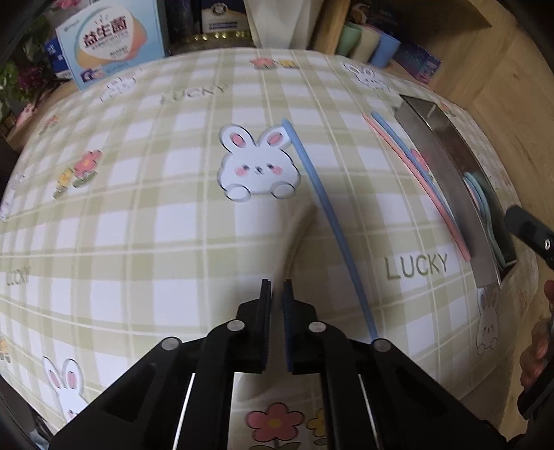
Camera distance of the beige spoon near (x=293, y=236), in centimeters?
16.1 centimeters.
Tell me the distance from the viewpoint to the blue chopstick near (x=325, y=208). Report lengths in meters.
0.175 meters.
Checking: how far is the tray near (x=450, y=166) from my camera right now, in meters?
0.181 meters.
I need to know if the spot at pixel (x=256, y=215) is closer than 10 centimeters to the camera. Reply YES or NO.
NO.
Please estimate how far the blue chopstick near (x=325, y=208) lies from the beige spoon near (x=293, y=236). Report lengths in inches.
1.6 inches.
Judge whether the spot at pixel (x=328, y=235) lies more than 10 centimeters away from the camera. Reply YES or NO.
YES.
